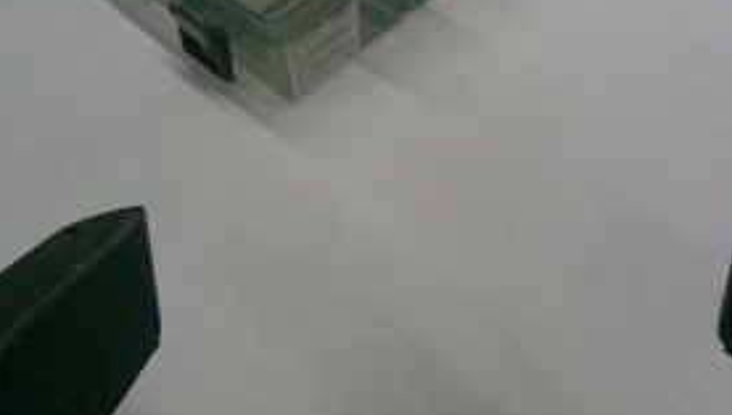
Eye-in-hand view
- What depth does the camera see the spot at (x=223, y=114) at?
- 8.6 in
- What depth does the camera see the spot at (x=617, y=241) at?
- 7.2 in
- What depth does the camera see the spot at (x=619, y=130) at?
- 8.1 in
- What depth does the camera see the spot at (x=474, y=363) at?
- 6.6 in
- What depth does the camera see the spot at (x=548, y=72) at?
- 8.7 in
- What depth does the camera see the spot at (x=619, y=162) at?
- 7.8 in
